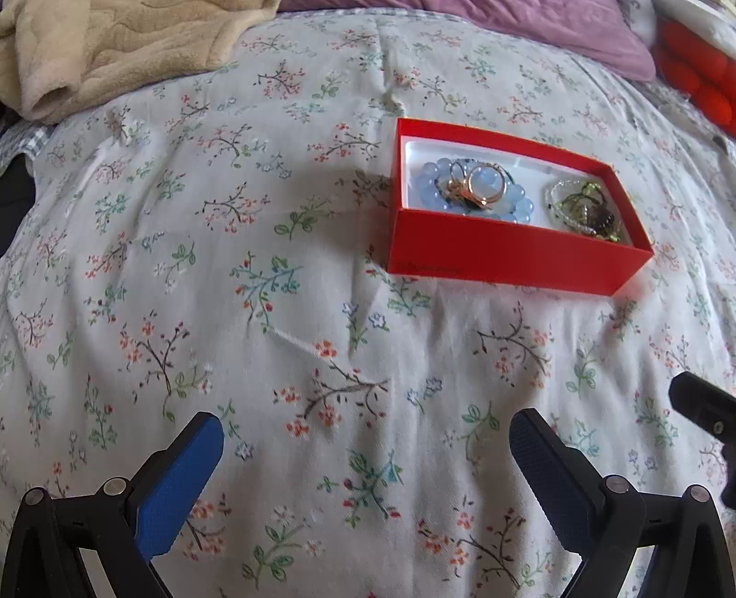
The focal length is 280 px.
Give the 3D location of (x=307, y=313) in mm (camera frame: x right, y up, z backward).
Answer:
(-34, -2, -189)

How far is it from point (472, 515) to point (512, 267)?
14.5 cm

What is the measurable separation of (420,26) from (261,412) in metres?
0.488

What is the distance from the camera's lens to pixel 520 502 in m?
0.144

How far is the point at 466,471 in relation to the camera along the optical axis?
0.157m

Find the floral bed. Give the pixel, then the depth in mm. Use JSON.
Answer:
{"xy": [276, 322], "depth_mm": 186}

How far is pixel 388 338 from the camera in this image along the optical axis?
186mm

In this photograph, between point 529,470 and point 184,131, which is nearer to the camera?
point 529,470

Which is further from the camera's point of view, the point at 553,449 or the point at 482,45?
the point at 482,45

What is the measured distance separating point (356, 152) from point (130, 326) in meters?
0.216

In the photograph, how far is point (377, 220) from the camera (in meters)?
0.224

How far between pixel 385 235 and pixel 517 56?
0.364 metres

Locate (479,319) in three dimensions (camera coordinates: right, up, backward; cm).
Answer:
(6.6, -0.6, -19.6)

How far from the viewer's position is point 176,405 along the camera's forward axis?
15.9 cm

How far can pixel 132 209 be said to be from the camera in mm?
250

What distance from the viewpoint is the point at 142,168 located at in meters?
0.280

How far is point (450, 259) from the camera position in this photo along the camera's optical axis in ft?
0.636

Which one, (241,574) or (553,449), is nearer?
(553,449)
